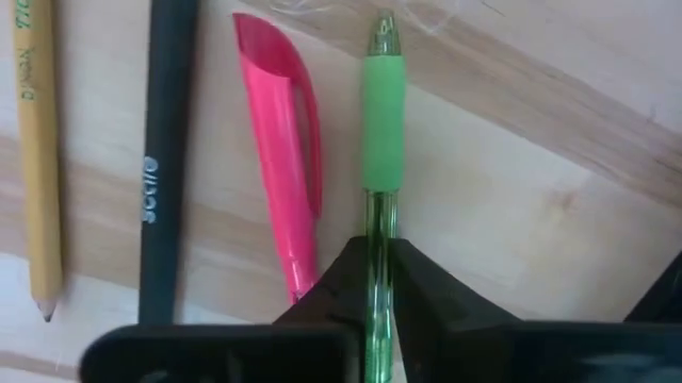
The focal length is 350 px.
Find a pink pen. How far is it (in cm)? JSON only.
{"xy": [275, 72], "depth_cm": 8.1}
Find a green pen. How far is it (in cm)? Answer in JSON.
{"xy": [385, 64], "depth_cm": 8.6}
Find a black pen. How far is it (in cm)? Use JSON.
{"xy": [164, 217], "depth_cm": 9.3}
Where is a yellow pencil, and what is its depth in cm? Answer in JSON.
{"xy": [34, 56], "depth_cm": 8.1}
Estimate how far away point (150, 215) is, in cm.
9.2
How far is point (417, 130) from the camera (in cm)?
9.7
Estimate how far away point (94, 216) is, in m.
0.10
